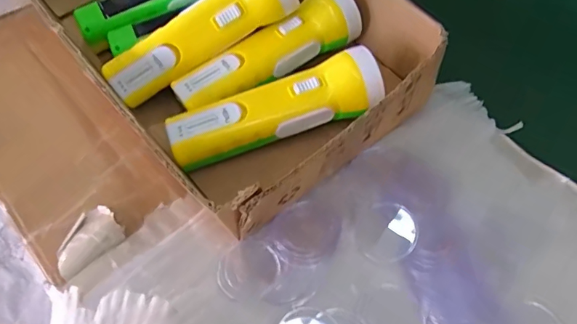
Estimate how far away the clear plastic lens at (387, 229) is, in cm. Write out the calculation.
Opposite edges: (356, 233), (418, 233)
Actual span ≈ 4.4 cm
Apparent span = 418 - 356 = 62 px
Focal length ≈ 480 px
Depth = focal length · actual span / apparent span = 480 · 4.4 / 62 = 34.1 cm
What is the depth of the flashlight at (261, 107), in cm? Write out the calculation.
Opposite edges: (171, 152), (380, 71)
Actual span ≈ 17.2 cm
Apparent span = √((380 - 171)² + (152 - 71)²) = 224 px
Depth = focal length · actual span / apparent span = 480 · 17.2 / 224 = 36.9 cm
